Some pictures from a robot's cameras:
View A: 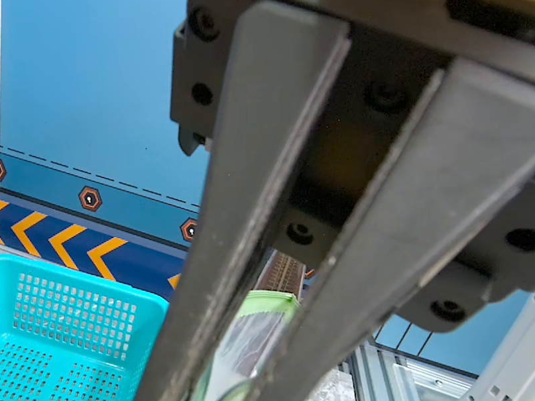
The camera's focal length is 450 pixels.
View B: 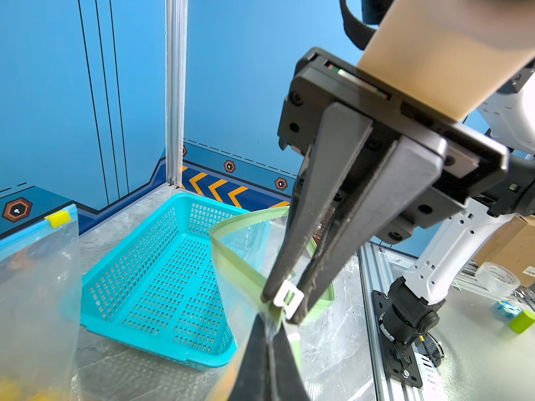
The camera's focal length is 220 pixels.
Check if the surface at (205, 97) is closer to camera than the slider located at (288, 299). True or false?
False.
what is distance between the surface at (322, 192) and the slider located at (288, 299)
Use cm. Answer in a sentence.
Measured in 3D, the distance from the surface at (322, 192) to the slider located at (288, 299) is 4.1 cm.
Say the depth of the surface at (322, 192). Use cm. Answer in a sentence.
By my estimate, the surface at (322, 192) is 9.1 cm from the camera.
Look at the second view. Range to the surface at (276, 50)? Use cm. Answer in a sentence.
From where the picture was taken, the surface at (276, 50) is about 62.1 cm away.
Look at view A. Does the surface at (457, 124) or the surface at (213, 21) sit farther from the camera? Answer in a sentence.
Seen from the camera, of the surface at (457, 124) and the surface at (213, 21) the further one is the surface at (213, 21).
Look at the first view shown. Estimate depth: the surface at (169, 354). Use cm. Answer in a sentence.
The distance between the camera and the surface at (169, 354) comes out to 7.2 cm.
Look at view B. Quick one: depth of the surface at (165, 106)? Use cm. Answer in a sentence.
The photo places the surface at (165, 106) at a depth of 74.3 cm.
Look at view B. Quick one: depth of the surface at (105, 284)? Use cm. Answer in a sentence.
Along the camera's viewing axis, the surface at (105, 284) is 39.1 cm out.
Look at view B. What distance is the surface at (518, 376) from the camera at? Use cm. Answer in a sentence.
By my estimate, the surface at (518, 376) is 51.4 cm from the camera.
